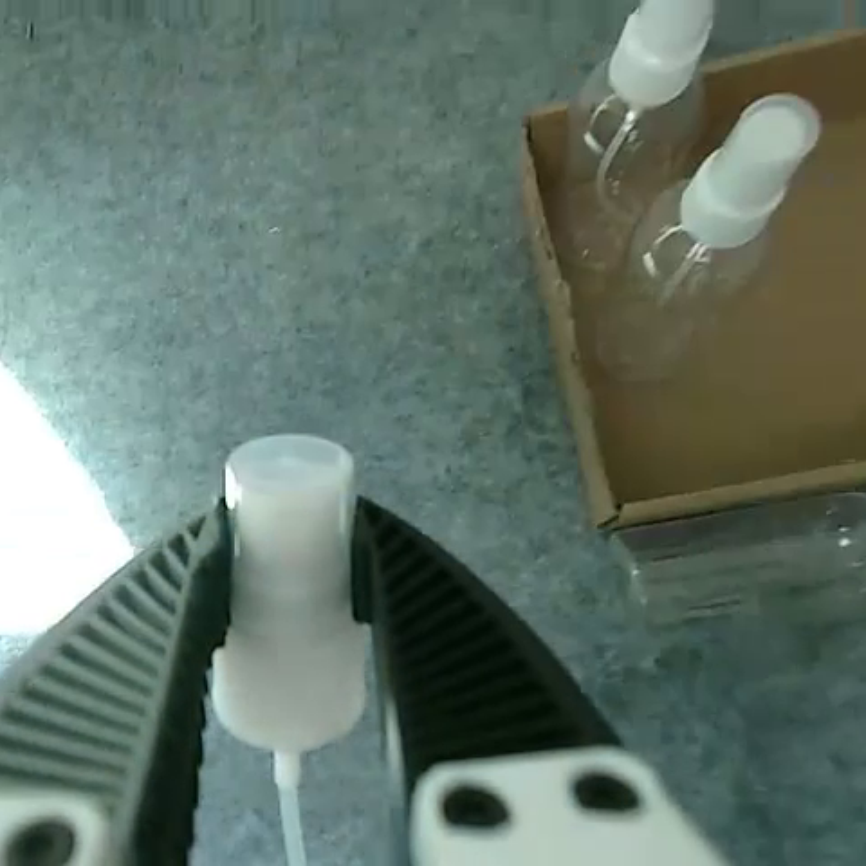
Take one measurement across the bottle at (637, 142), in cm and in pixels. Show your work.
Actual size: about 4.1 cm
Opposite edges: (570, 134), (689, 149)
Apparent size = sqrt((689 - 570)^2 + (149 - 134)^2) = 120 px
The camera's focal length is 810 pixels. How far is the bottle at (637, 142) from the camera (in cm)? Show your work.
Depth = focal length * actual size / apparent size = 810 * 4.1 / 120 = 27.7 cm
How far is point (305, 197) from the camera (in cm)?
38.6
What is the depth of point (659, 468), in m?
0.322
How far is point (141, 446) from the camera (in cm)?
36.8
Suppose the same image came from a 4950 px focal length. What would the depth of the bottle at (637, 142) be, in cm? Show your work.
Depth = focal length * actual size / apparent size = 4950 * 4.1 / 120 = 169.1 cm
